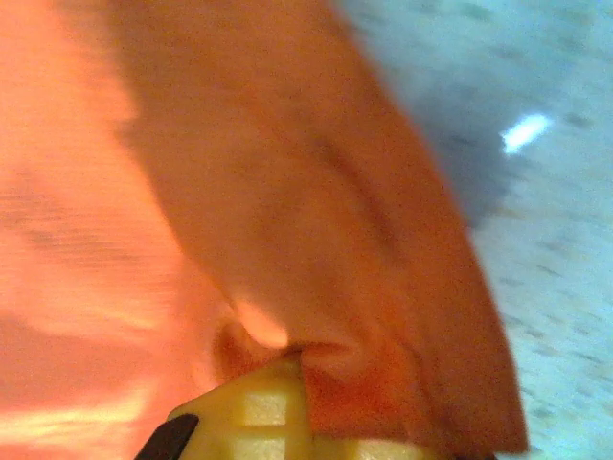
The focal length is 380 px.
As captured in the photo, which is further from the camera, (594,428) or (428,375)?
(594,428)

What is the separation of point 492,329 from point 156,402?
0.090 m

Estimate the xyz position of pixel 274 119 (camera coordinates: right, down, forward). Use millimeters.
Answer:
(-6, -19, 63)

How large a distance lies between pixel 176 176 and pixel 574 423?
0.111 m

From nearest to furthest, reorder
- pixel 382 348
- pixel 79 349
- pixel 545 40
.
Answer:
pixel 545 40, pixel 382 348, pixel 79 349

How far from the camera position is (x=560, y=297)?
0.249 ft

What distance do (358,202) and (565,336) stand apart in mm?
56

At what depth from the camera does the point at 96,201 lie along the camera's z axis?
7.4 centimetres

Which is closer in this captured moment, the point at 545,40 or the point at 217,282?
the point at 545,40

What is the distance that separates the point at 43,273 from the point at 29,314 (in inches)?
0.59

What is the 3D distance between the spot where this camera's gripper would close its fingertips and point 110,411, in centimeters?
6.3

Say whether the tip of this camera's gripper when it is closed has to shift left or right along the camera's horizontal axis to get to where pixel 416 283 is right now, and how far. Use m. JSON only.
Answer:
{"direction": "right", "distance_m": 0.019}

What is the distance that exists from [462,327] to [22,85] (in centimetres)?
9.0

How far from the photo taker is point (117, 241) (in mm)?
79

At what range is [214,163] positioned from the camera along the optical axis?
0.067 metres

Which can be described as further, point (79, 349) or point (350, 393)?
point (79, 349)

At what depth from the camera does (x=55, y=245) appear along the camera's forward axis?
0.079m

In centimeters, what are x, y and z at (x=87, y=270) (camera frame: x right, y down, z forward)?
(-4.9, 0.8, 8.3)

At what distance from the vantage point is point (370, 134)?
0.203 feet

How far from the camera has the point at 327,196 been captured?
0.069 metres

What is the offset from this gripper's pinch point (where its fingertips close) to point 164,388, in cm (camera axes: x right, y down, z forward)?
(-4.1, 0.8, 0.9)

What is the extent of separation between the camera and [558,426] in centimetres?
9.5

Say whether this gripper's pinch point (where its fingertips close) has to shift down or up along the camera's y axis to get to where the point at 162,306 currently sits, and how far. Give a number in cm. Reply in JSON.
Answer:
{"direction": "up", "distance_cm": 1.8}

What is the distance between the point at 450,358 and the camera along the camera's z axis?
0.241 feet

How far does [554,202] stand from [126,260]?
0.085 meters

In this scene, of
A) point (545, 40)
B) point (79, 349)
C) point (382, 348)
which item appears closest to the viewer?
point (545, 40)

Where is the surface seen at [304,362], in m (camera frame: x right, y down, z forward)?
(-0.001, 0.029, 0.083)
